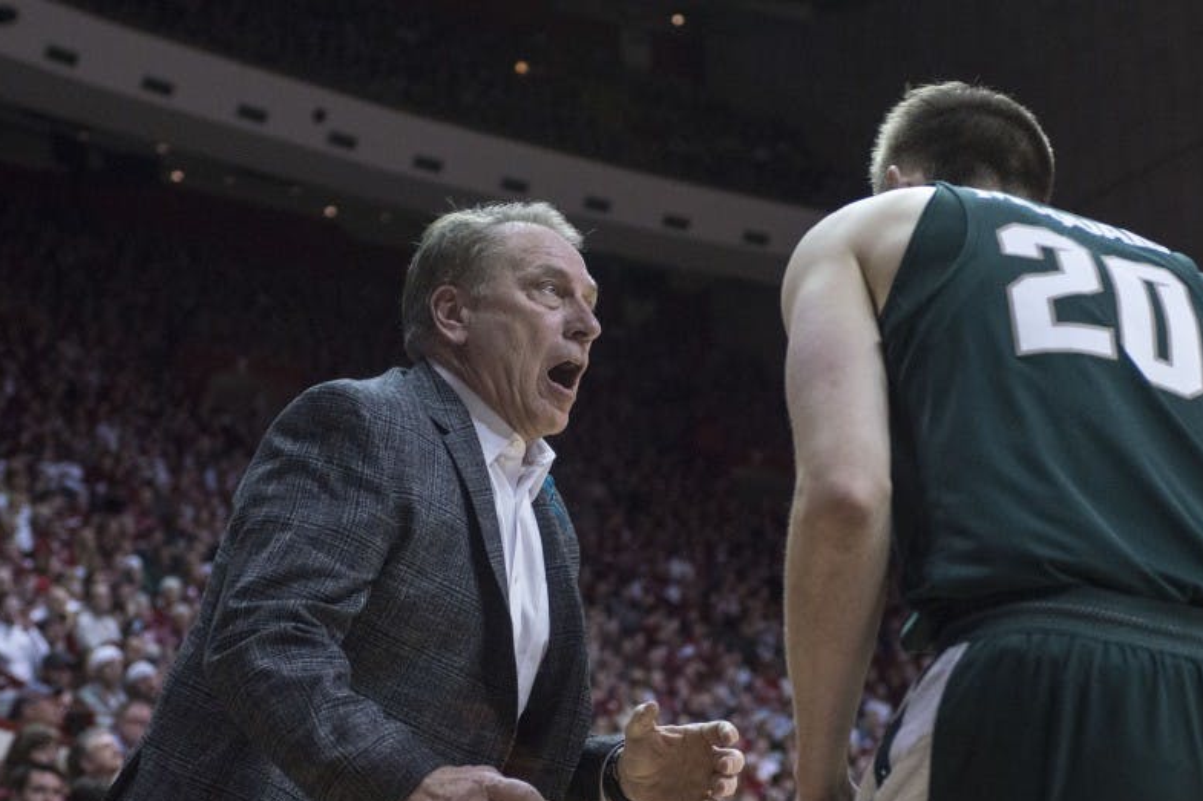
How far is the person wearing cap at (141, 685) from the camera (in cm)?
883.6
